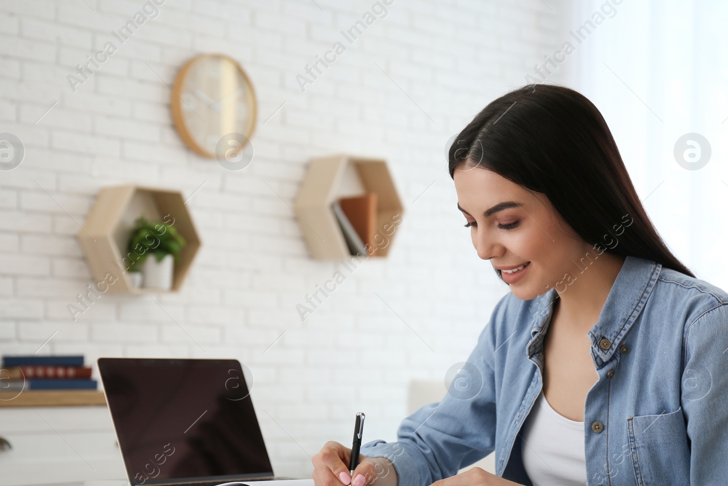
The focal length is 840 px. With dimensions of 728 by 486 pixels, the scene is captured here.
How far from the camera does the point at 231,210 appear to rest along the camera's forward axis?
3715 mm

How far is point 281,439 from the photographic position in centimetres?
375

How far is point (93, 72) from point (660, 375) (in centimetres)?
272

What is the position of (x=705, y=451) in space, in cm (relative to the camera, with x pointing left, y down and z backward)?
(-52, 32, -127)

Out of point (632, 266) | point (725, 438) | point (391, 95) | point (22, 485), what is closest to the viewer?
point (725, 438)

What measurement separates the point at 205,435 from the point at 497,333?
644 mm

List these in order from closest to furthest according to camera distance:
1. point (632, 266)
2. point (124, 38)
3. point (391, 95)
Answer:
point (632, 266)
point (124, 38)
point (391, 95)

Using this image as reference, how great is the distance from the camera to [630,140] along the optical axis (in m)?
4.13

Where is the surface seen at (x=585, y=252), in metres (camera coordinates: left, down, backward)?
(-0.41, 0.02, -1.54)

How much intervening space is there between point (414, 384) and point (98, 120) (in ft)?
5.59

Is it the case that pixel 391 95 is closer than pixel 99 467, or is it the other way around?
pixel 99 467

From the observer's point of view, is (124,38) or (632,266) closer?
(632,266)

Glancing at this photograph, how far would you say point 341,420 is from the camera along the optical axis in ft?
12.9

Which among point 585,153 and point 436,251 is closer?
point 585,153

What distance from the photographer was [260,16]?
12.6 feet

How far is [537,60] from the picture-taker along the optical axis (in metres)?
4.75

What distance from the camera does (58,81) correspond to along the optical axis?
3.32m

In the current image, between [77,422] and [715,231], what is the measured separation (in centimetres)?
269

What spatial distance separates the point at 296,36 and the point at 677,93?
69.8 inches

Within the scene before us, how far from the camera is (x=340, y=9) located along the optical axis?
410 centimetres

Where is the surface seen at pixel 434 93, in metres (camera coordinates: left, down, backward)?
(-0.37, -0.78, -4.38)

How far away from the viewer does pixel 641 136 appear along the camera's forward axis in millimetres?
4079

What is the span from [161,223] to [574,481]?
92.6 inches
